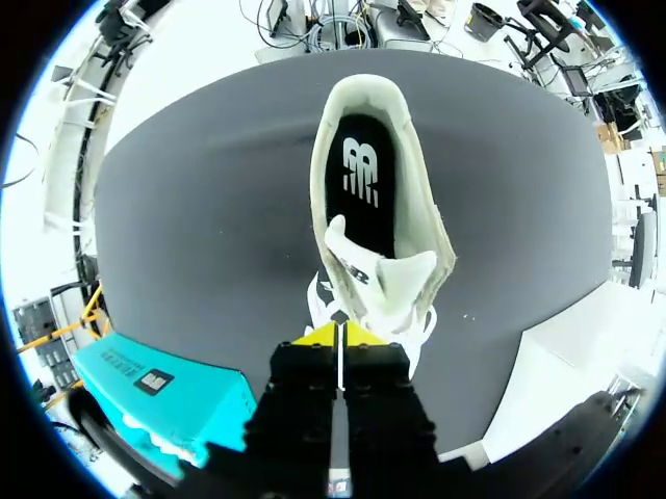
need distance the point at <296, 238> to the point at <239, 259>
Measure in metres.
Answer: 0.070 m
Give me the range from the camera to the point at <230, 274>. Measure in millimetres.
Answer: Roughly 230 mm from the viewpoint.
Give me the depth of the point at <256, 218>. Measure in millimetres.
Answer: About 223 mm.
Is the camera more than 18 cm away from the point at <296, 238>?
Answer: yes
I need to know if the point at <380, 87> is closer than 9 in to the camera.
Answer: yes
